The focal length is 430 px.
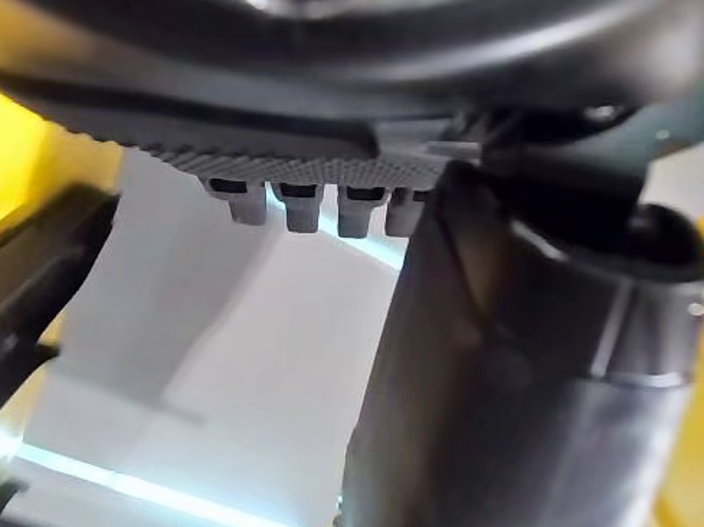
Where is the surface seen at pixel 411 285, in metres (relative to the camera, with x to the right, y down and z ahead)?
(0.009, 0.003, 0.063)

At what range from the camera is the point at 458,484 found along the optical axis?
0.187ft

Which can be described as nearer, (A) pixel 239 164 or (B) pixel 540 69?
(B) pixel 540 69

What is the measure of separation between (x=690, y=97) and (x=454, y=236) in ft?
0.104

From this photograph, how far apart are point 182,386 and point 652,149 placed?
33.42 inches

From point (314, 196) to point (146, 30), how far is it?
9.0 cm

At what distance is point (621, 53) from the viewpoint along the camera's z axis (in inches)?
1.88

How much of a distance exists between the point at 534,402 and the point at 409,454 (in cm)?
2.0

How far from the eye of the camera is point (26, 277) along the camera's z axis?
0.306m

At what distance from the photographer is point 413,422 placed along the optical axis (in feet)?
0.202

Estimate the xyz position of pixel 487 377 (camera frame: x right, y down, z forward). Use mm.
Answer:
(16, 14, 53)

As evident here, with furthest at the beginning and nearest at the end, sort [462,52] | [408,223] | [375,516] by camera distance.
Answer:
[408,223], [375,516], [462,52]

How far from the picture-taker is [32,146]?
1.003 feet

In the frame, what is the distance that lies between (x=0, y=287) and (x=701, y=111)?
37.1 centimetres

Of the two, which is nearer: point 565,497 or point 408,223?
point 565,497

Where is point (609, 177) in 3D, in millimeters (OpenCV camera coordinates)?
(32, -11, 54)

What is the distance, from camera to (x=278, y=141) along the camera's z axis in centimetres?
6.2

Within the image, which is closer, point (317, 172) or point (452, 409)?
point (452, 409)

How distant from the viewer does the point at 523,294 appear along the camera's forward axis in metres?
0.050

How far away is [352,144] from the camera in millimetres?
63

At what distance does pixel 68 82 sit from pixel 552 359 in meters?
0.066

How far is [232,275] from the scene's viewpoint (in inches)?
26.72

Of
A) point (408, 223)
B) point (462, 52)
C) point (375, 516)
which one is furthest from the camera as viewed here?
point (408, 223)
